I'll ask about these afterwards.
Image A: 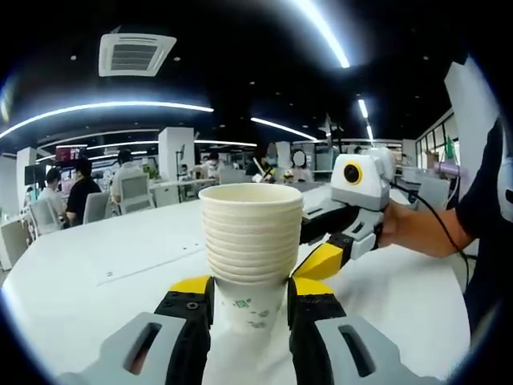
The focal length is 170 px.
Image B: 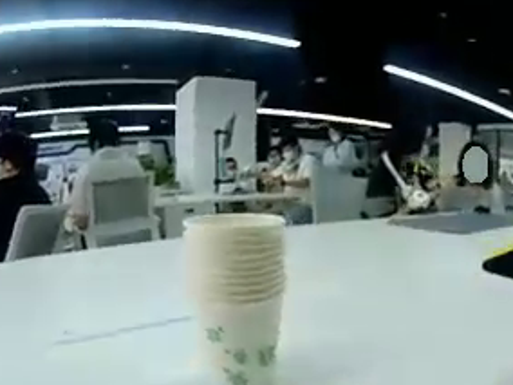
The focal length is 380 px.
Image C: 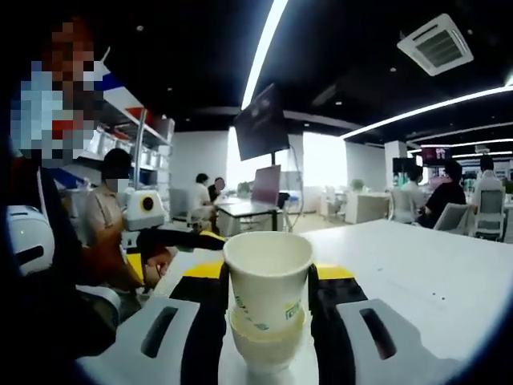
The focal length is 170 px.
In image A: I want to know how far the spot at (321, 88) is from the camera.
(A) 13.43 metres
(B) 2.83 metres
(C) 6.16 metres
(B) 2.83 metres
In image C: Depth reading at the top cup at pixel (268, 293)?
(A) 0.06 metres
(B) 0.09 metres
(B) 0.09 metres
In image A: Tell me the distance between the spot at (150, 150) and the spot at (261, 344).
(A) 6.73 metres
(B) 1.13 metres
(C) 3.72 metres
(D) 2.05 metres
(A) 6.73 metres
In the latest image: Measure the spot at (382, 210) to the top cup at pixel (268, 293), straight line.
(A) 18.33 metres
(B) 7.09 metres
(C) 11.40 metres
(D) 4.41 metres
(D) 4.41 metres
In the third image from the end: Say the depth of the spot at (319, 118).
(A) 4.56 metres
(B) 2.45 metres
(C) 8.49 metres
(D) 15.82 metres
(A) 4.56 metres
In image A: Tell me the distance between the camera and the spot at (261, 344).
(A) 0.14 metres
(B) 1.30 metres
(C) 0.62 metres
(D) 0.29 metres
(A) 0.14 metres
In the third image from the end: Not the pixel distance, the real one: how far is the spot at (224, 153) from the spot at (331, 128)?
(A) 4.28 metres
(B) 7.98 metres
(A) 4.28 metres
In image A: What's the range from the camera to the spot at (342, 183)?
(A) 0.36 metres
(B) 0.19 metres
(B) 0.19 metres
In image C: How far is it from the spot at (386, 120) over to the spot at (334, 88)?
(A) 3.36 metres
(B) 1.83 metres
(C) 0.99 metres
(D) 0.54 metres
(B) 1.83 metres
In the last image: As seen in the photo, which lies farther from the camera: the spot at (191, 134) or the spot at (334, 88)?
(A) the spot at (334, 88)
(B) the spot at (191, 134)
(B) the spot at (191, 134)
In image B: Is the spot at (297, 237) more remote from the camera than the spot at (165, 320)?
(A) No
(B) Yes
(B) Yes
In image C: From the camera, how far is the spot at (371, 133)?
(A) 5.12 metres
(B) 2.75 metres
(A) 5.12 metres
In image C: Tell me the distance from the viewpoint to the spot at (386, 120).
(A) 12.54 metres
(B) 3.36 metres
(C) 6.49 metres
(B) 3.36 metres
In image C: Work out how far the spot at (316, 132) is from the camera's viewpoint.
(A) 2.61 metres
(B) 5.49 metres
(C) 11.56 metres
(B) 5.49 metres
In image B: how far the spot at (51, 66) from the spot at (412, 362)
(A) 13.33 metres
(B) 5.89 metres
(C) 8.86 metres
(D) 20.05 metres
(B) 5.89 metres
